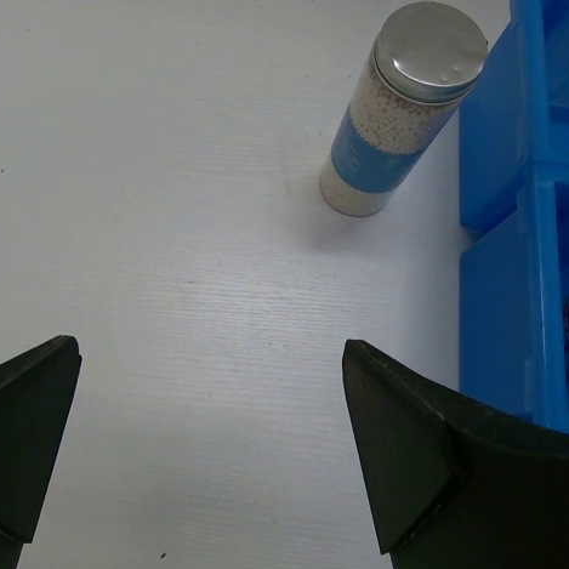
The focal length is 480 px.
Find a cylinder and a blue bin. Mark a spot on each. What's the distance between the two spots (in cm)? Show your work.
Cylinder: at (430, 51), depth: about 24.6 cm
Blue bin: at (542, 106), depth: about 28.4 cm
Offset in the image plane: about 8.6 cm
Depth offset = 28.4 - 24.6 = 3.8 cm
Total distance = sqrt(offset in the image plane^2 + depth offset^2) = sqrt(8.6^2 + 3.8^2) = 9.4 cm
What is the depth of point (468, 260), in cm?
35.5
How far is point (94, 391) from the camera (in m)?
0.34
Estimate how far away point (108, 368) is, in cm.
34.4
